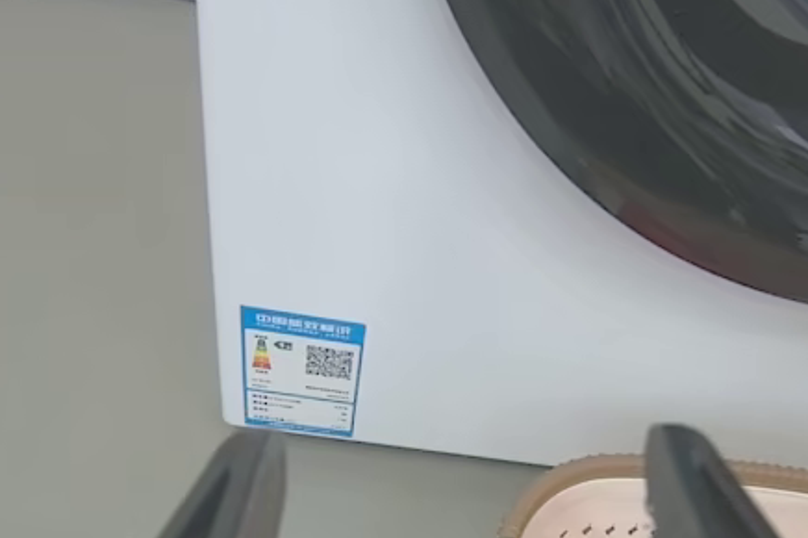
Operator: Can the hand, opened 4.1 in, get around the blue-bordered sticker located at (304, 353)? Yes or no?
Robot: Yes.
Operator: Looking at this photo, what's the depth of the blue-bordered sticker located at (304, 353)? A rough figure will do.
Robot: 55 cm.
